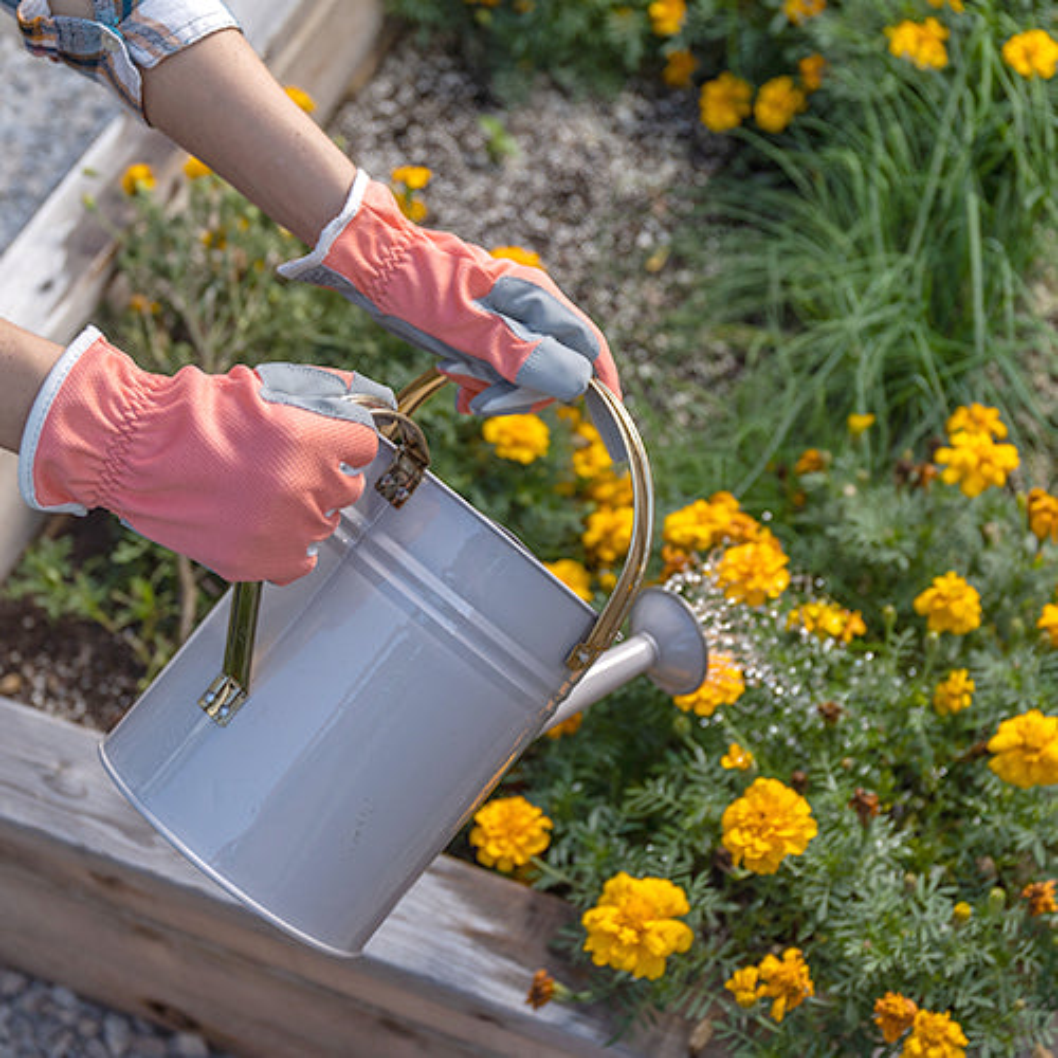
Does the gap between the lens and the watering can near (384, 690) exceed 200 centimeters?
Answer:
No
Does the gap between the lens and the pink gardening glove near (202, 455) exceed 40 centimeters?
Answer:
Yes
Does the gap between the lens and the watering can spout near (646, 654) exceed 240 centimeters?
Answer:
No
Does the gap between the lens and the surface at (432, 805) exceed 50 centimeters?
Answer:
Yes
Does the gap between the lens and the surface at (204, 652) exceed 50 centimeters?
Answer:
Yes
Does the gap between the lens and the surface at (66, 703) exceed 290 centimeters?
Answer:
No
